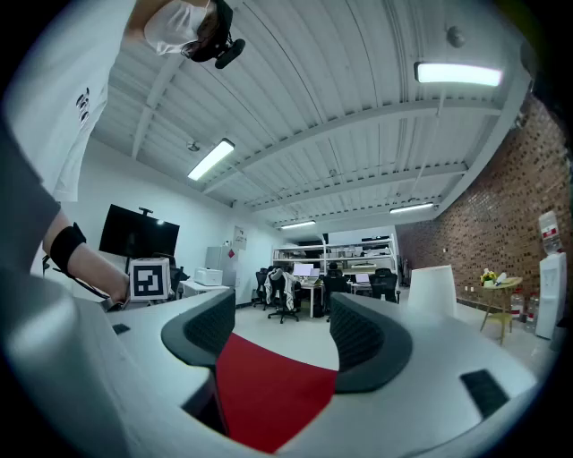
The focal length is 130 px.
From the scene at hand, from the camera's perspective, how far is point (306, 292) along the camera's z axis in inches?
135.28

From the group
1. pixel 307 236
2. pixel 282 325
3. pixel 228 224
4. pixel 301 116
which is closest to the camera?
pixel 301 116

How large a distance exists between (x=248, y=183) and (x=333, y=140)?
189.5 cm

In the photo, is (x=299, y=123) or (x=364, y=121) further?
(x=299, y=123)

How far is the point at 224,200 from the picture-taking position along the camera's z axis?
11.129ft

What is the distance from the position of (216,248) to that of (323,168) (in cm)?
264.0

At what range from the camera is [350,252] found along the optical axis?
3584 millimetres

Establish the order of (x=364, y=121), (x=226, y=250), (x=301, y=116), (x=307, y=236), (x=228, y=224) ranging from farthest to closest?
(x=307, y=236) > (x=228, y=224) > (x=226, y=250) > (x=301, y=116) > (x=364, y=121)

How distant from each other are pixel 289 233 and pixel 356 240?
2.607 metres

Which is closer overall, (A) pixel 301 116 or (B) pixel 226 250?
(A) pixel 301 116

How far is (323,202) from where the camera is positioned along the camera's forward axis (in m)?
3.493

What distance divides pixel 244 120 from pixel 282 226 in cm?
329.3

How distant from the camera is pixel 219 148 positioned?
145.6cm

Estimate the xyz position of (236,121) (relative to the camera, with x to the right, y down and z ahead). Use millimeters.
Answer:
(-634, -1404, 1487)

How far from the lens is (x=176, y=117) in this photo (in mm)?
1282

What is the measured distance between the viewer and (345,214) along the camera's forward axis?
387.9 cm

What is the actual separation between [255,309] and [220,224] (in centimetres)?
233.6

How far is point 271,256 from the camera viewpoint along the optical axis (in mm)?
4439

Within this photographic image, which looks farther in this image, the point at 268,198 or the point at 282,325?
the point at 268,198

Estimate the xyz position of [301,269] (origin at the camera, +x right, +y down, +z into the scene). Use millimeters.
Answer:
(447, 1156, 3550)

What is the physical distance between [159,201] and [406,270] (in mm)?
8402

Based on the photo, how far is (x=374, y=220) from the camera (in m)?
3.688

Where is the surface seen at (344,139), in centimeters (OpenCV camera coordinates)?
(86.4, -126.0, 168.7)
